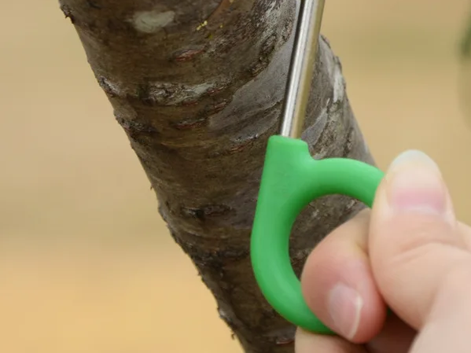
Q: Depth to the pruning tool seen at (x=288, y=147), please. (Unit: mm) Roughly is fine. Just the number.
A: 385
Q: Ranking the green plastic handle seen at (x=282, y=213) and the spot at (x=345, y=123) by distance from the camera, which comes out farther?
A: spot at (x=345, y=123)
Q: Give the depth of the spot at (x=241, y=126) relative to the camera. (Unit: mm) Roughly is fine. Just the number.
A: 403
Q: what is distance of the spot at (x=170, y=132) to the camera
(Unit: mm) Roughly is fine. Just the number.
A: 398
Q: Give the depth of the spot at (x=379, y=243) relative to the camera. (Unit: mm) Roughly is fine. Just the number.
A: 380
